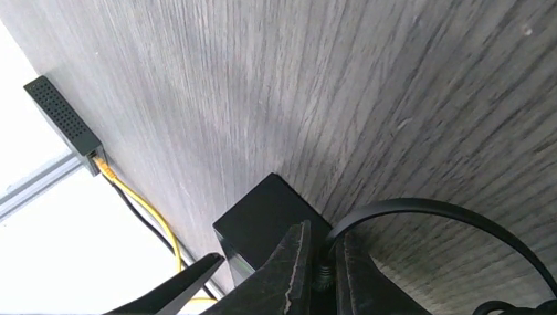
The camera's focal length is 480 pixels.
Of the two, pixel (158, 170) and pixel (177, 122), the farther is pixel (158, 170).
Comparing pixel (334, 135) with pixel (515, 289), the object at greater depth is pixel (334, 135).
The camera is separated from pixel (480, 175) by 3in.
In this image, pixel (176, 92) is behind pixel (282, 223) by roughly 2in.
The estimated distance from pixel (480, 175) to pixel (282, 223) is 3in.
